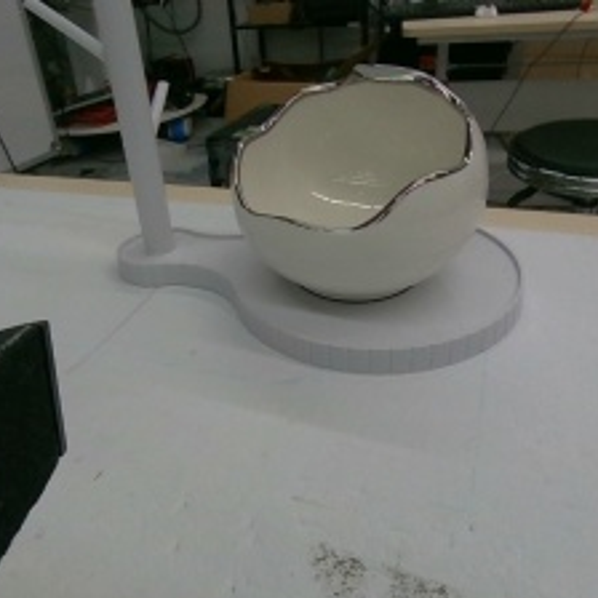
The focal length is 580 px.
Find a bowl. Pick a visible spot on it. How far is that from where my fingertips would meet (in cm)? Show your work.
Where the fingertips would meet: pixel (317, 353), depth ~ 11.2 cm
Bowl: pixel (361, 201), depth ~ 35.8 cm
Ahead = object depth - fingertip depth = 35.8 - 11.2 = 24.6 cm
Right of the fingertips ~ 4.7 cm
Down from the fingertips ~ -7.9 cm
Straight-line distance = sqrt(ahead**2 + right**2 + down**2) = sqrt(24.6**2 + 4.7**2 + (-7.9)**2) = 26.3 cm
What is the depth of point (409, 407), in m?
0.269
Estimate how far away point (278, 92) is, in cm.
268.4
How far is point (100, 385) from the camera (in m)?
0.296
